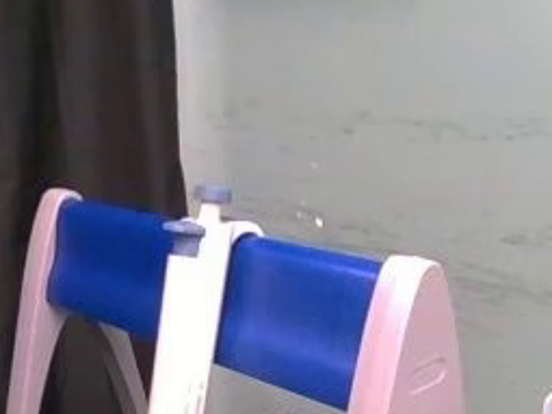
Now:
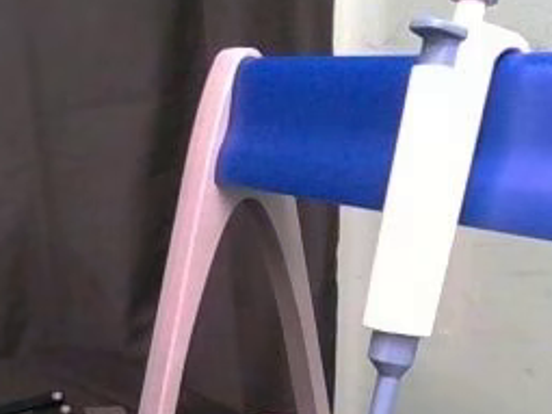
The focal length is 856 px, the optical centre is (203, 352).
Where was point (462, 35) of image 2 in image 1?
[201, 233]
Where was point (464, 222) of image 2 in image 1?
[218, 363]
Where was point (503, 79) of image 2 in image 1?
[240, 258]
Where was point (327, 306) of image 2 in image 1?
hidden
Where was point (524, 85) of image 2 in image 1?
[256, 264]
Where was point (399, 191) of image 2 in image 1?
[164, 347]
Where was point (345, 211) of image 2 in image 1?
hidden
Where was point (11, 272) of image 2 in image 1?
out of view
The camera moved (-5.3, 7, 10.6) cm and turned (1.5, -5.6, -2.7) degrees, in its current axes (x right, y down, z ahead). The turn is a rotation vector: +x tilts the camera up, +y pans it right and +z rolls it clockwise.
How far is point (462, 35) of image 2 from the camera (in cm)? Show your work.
In image 1: (201, 233)
Lens distortion: small
With the camera's turn undone = (201, 233) rotated by (-1.5, 5.6, 2.7) degrees = (290, 257)
Shift in y = 257 - 35 = 222 px
Pixels from centre = 257 - 352 = -95 px
Depth = (focal length × move down - pixels from centre × move ahead) / shift = (856 × 7 - (-95) × 10.6) / 222 = (5992 - (-1007)) / 222 = 6999 / 222 = 31.5 cm
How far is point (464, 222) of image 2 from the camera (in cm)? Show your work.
In image 1: (218, 363)
Lens distortion: small
With the camera's turn undone = (218, 363) rotated by (-1.5, 5.6, 2.7) degrees = (301, 388)
Shift in y = 388 - 222 = 166 px
Pixels from centre = 388 - 352 = 36 px
Depth = (focal length × move down - pixels from centre × move ahead) / shift = (856 × 7 - 36 × 10.6) / 166 = (5992 - 381.6) / 166 = 5610.4 / 166 = 33.8 cm
